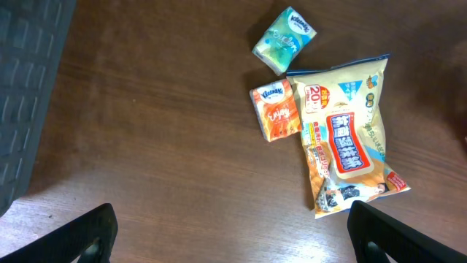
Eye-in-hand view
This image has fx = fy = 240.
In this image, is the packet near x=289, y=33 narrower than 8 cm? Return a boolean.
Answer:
true
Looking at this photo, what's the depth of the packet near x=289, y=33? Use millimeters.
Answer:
Roughly 314 mm.
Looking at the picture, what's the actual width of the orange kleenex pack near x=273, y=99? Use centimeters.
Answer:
Something like 5.3 cm.
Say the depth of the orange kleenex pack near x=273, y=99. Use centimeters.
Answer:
Somewhere near 31.9 cm.
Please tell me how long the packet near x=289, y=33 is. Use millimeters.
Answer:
My estimate is 76 mm.
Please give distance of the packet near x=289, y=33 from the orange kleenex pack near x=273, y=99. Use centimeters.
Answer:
approx 9.0 cm
